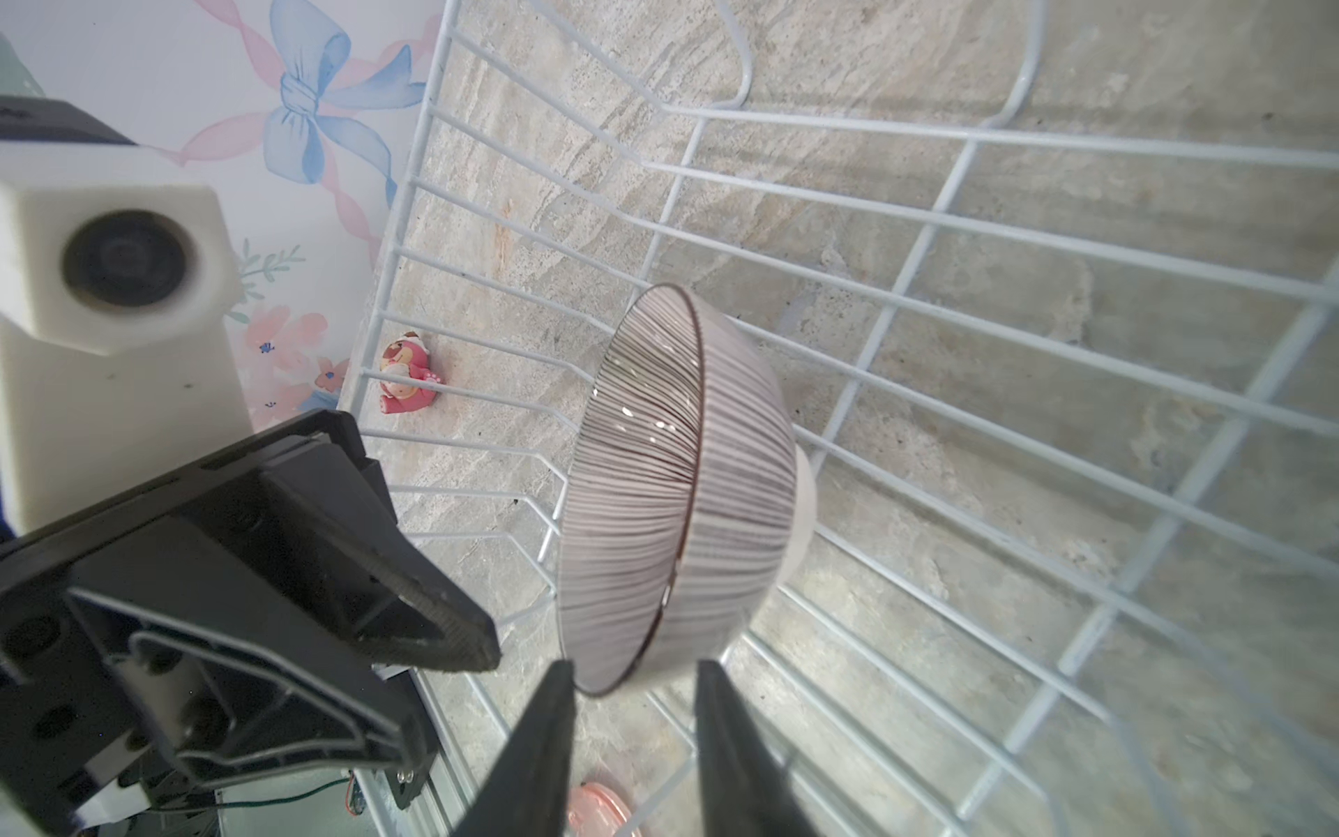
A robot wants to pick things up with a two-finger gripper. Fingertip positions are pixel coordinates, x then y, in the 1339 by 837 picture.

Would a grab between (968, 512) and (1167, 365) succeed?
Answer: No

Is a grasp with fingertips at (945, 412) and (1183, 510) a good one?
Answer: Yes

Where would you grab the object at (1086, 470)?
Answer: [[1024, 495], [1075, 414]]

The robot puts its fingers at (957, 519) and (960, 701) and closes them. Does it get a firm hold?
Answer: No

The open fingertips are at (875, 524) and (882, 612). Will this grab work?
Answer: Yes

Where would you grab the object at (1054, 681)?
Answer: [[948, 649], [990, 578]]

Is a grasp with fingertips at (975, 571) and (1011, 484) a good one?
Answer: Yes

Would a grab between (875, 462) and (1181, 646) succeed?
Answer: No

